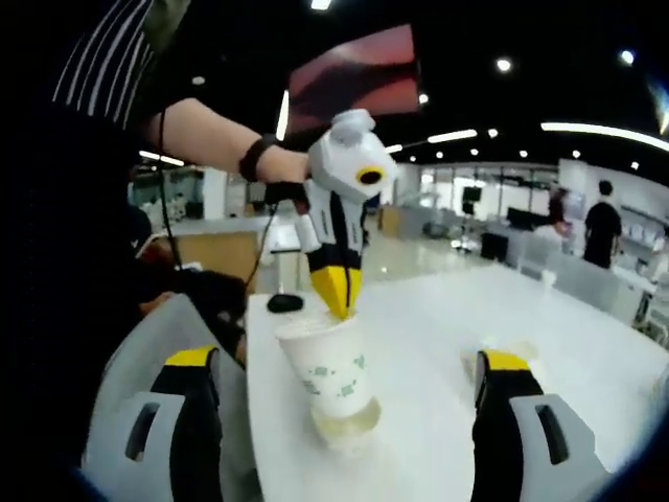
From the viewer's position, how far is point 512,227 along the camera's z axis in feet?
11.522

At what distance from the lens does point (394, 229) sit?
4955mm

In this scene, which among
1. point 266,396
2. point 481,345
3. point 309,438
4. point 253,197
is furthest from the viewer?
point 253,197

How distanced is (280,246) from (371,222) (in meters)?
5.243

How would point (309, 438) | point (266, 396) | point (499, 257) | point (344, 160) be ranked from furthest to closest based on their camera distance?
point (499, 257) > point (266, 396) > point (309, 438) > point (344, 160)

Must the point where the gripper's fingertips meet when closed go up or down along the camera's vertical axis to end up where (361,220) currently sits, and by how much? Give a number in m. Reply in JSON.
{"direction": "up", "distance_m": 0.096}

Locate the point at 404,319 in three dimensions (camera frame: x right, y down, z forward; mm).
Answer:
(144, 163, 528)

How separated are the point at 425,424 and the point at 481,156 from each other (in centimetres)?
603.5

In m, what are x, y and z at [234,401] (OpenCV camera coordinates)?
(-0.172, 0.225, 0.254)

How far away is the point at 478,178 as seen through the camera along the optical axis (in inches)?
185.69

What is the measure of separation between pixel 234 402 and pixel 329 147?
0.366m

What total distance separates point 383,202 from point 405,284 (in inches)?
200.09

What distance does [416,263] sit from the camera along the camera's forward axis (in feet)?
11.995

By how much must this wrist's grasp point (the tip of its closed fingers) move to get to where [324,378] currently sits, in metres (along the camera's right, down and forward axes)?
(-0.027, 0.035, 0.017)

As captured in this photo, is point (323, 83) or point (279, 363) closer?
point (279, 363)

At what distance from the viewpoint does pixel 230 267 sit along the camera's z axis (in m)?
1.861

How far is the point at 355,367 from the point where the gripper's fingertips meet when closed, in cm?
4.1

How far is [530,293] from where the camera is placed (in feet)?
2.155

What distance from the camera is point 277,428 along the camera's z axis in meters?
0.222

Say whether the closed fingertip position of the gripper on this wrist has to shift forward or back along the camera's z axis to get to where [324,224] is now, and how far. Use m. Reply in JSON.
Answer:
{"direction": "forward", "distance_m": 0.077}

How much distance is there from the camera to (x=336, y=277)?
196 millimetres

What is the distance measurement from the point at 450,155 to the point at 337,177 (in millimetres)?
6140

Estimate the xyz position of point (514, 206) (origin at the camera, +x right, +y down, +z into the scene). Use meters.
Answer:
(3.993, -1.137, 4.067)

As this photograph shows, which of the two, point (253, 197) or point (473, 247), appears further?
point (253, 197)

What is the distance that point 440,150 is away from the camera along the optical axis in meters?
5.125

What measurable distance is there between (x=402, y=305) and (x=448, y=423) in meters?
0.384

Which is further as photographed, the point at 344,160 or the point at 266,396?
the point at 266,396
